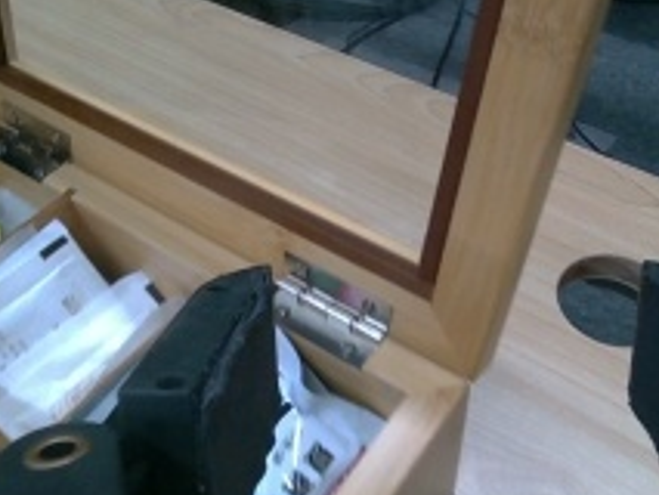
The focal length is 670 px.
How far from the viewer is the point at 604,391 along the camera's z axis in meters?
0.25

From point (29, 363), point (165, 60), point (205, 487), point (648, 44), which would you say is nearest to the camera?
point (205, 487)

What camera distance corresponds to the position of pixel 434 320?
177 mm

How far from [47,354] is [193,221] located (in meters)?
0.06

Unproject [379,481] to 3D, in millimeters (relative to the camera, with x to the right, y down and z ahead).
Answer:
(12, 56, 160)

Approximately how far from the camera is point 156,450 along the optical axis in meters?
0.07

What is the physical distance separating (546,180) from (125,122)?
14.8cm

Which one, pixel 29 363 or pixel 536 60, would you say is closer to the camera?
pixel 536 60

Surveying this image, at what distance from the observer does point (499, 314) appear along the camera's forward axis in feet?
0.55

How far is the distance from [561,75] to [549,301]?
0.544 ft

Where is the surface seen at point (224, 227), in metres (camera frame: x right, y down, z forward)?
(-0.032, -0.006, 0.214)

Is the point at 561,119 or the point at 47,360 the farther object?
the point at 47,360

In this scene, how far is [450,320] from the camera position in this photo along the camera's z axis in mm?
174

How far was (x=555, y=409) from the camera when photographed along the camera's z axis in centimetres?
24.7

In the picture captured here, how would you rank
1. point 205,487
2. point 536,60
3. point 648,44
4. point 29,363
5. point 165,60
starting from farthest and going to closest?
1. point 648,44
2. point 165,60
3. point 29,363
4. point 536,60
5. point 205,487

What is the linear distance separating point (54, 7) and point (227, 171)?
0.33 meters

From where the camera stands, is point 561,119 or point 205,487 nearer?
point 205,487

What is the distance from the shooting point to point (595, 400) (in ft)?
0.81

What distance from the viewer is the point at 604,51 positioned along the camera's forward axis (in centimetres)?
153.3

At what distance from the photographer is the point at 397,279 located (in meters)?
0.18

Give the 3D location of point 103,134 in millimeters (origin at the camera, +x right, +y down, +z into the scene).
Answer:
(-75, -38, 235)

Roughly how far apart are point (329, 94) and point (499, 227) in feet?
0.83

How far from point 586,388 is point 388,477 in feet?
0.41
